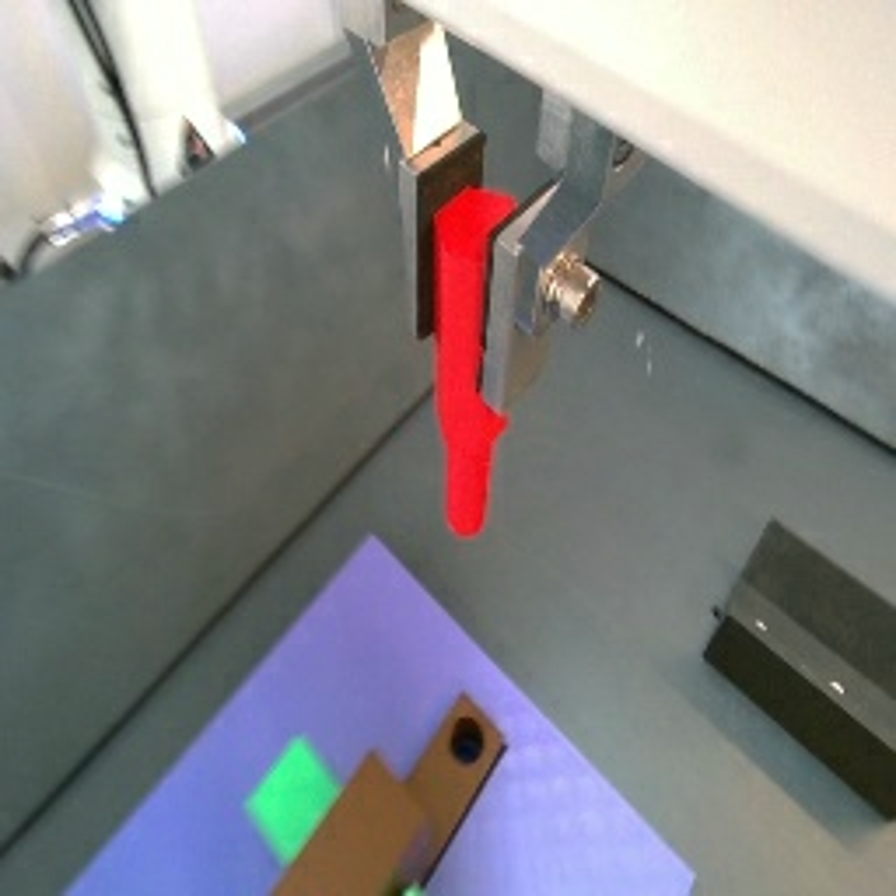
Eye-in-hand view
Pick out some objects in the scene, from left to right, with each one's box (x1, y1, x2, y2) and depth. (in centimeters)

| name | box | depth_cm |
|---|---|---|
| purple board | [70, 539, 693, 896] | 32.3 |
| green square | [245, 738, 340, 864] | 23.8 |
| brown block with hole | [276, 752, 430, 896] | 20.7 |
| brown block with hole | [406, 696, 504, 882] | 30.4 |
| black metal block | [704, 522, 896, 819] | 37.3 |

